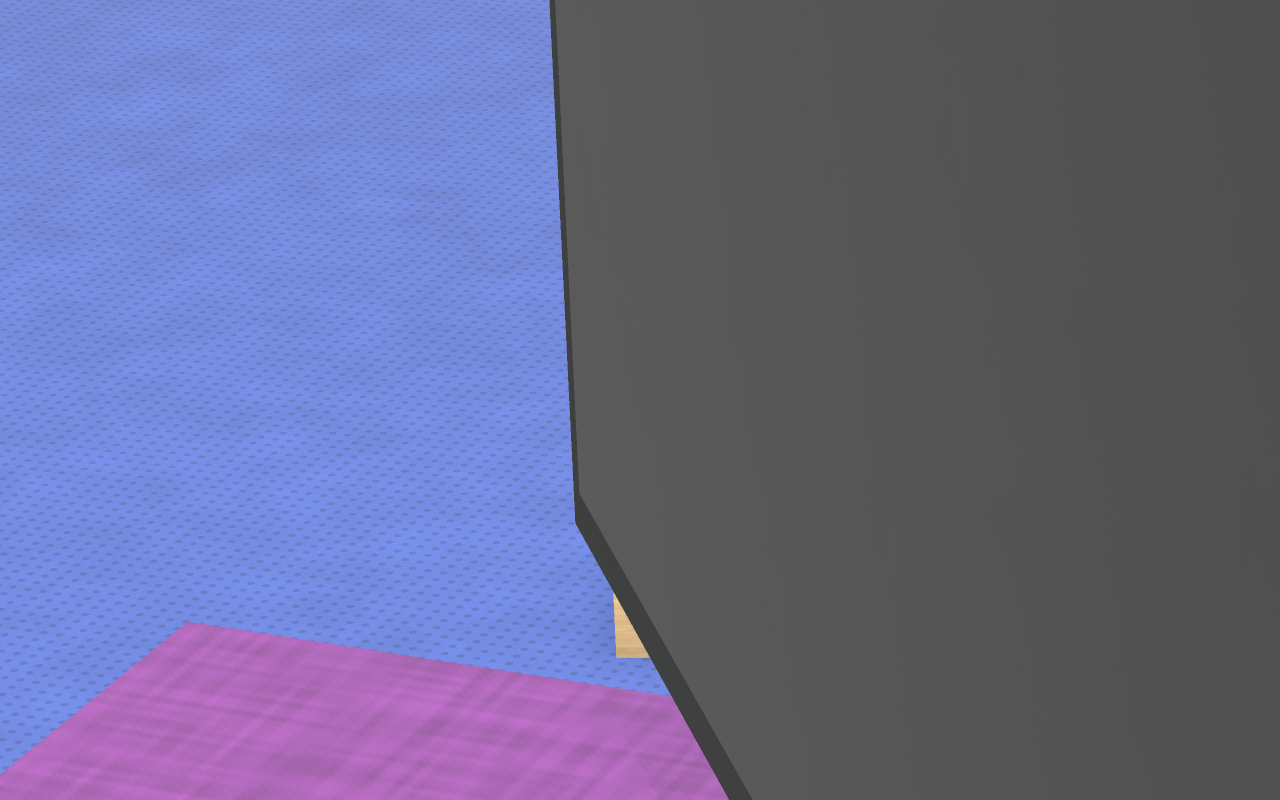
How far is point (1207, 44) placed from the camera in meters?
0.67

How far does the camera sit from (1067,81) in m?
0.73

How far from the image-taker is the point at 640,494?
42.72 inches

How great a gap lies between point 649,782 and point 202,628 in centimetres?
14.8

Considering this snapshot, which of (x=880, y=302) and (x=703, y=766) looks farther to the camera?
(x=703, y=766)

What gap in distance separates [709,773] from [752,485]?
249 mm

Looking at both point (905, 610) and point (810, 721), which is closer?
point (905, 610)

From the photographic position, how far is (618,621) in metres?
2.89

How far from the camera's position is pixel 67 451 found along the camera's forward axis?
126.45 inches

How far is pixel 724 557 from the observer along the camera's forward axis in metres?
1.01

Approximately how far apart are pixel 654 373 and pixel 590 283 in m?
0.06

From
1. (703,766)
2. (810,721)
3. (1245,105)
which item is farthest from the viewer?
(703,766)

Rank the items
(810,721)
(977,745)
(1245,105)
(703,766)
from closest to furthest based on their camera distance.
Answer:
1. (1245,105)
2. (977,745)
3. (810,721)
4. (703,766)

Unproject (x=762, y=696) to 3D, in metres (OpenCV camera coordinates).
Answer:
(0.023, 0.057, 0.989)

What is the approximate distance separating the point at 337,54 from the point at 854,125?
3081mm

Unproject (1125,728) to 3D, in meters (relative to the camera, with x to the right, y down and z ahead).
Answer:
(0.070, 0.047, 0.746)

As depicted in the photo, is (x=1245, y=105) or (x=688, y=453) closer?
(x=1245, y=105)

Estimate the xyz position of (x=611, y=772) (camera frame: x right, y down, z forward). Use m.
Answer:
(-0.007, 0.087, 1.216)

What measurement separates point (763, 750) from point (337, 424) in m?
2.25

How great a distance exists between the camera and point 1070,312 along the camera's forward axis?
748mm

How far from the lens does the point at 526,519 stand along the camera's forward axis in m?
3.08

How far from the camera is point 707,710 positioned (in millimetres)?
1043

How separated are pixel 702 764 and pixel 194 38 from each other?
2.80 m
